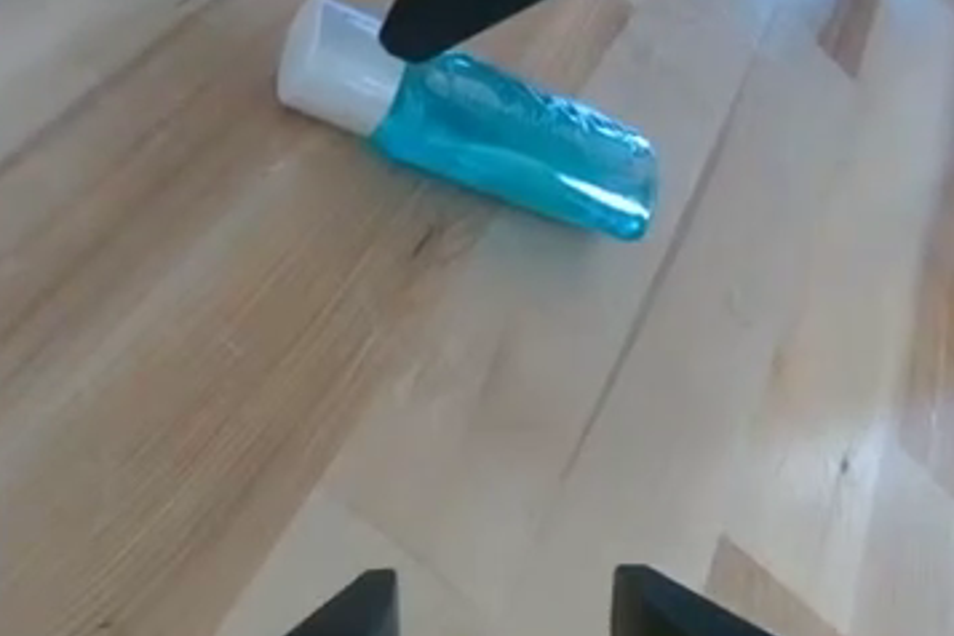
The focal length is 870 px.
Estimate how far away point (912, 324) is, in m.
0.291
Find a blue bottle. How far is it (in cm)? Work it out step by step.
Position in the image: (450, 116)
Edges: (285, 48), (654, 198)
Apparent span = sqrt((654 - 285)^2 + (198 - 48)^2) = 398 px
Actual span: about 8.9 cm
Distance = focal length * actual span / apparent span = 870 * 8.9 / 398 = 19.5 cm
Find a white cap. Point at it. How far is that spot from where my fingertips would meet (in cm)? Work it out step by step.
Where the fingertips would meet: at (516, 584), depth: about 11.0 cm
White cap: at (338, 76), depth: about 17.3 cm
Ahead = object depth - fingertip depth = 17.3 - 11.0 = 6.3 cm
Right of the fingertips: about -3.0 cm
Down from the fingertips: about -9.1 cm
Distance = sqrt(ahead^2 + right^2 + down^2) = sqrt(6.3^2 + (-3.0)^2 + (-9.1)^2) = 11.5 cm
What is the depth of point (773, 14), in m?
0.320
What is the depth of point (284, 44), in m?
0.191
